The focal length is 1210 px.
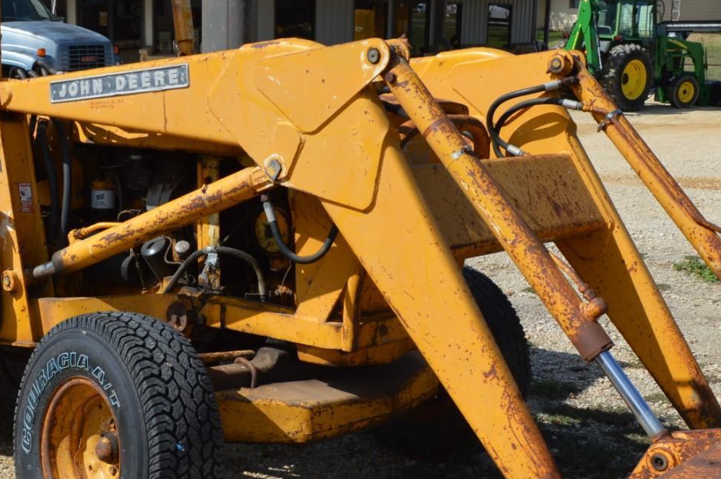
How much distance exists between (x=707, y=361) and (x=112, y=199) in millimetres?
3802

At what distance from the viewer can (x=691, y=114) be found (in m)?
24.8

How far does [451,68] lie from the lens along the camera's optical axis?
4.85 meters

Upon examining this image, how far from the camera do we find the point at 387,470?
5.26 metres

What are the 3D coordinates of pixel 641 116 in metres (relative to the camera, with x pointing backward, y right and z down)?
(-24.39, 5.48, -2.40)

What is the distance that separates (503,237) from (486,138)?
1.38 meters

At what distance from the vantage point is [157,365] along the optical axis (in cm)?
385

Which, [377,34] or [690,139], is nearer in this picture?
[690,139]

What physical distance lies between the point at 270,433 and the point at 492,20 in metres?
28.2

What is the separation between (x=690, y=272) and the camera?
9.71 metres

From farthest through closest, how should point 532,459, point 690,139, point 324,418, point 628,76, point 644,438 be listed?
point 628,76, point 690,139, point 644,438, point 324,418, point 532,459

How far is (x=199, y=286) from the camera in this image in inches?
182

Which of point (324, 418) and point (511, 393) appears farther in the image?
point (324, 418)

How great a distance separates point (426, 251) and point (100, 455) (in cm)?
134

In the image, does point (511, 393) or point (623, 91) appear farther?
point (623, 91)

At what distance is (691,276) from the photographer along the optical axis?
9.57 metres

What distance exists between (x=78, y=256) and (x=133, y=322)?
661mm

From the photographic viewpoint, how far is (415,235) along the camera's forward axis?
12.0 ft

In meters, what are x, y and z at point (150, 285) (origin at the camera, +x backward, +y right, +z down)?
(-4.90, -0.86, 0.19)

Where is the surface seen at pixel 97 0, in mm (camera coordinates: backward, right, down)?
(-23513, -5153, -4697)

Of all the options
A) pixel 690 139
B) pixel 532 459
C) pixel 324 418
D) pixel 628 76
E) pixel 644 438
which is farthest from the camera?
pixel 628 76

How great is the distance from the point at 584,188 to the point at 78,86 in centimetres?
192

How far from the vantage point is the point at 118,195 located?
4.98 metres
